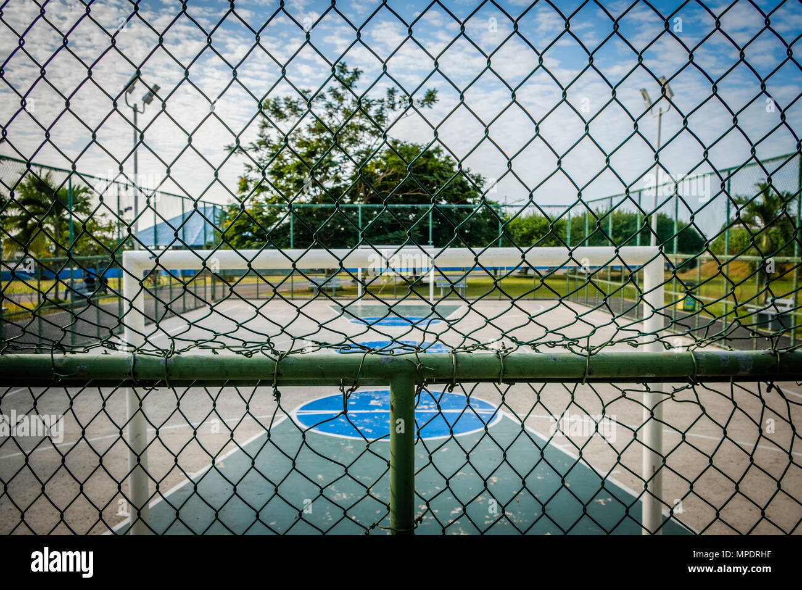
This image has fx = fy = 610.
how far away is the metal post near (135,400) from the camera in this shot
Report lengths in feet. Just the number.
13.2
